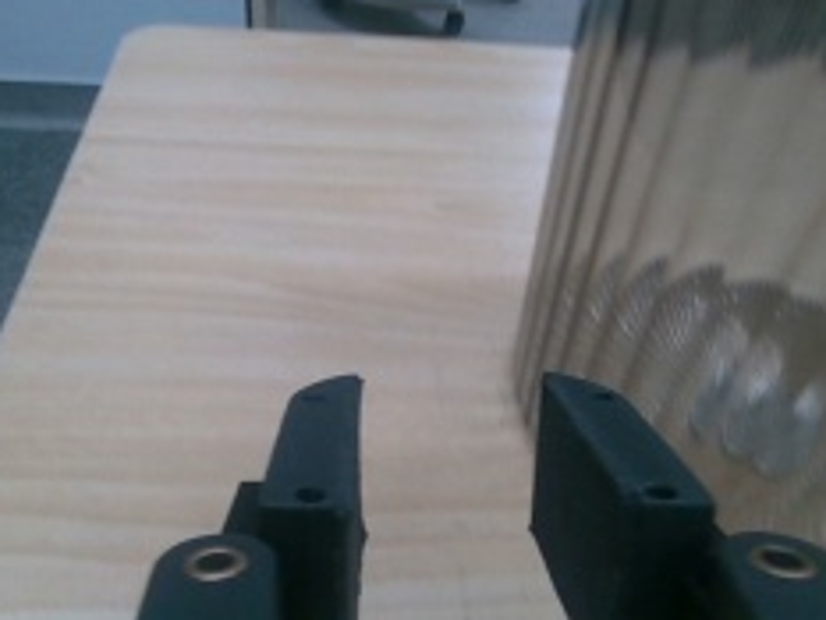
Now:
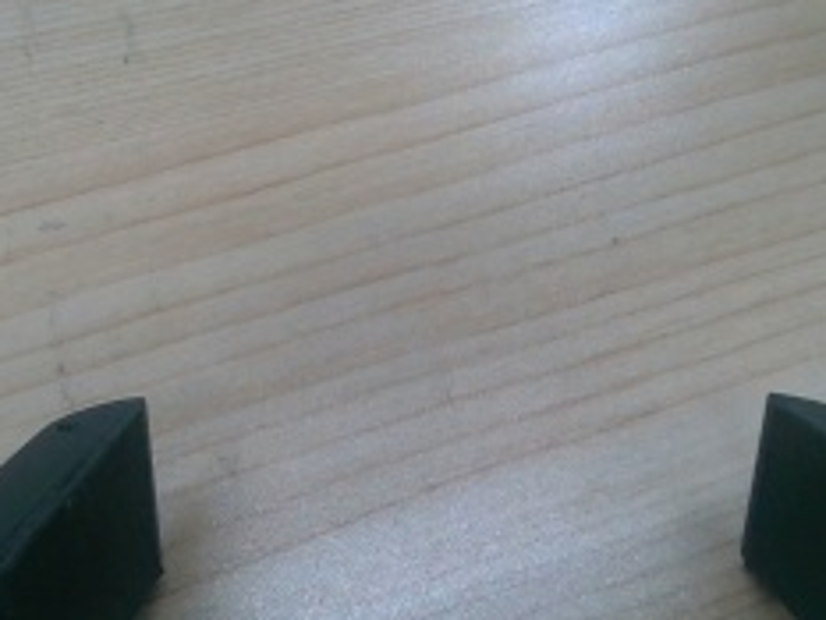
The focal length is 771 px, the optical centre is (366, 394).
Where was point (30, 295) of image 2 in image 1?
[436, 565]
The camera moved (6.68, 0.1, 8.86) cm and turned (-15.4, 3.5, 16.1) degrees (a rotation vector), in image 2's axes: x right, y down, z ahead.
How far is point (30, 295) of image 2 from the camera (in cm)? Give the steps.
In image 1: (436, 565)
Lens distortion: small
Corrected for the turn = (436, 565) rotated by (15.4, -3.5, -16.1) degrees = (403, 338)
Parallax in x = 403 - 30 = 373 px
Pixels from centre = 403 - 366 = 37 px
Depth = (focal length * move right - pixels from centre * move ahead) / parallax = (771 * 6.68 - 37 * 8.86) / 373 = (5150.28 - 327.82) / 373 = 4822.46 / 373 = 12.9 cm
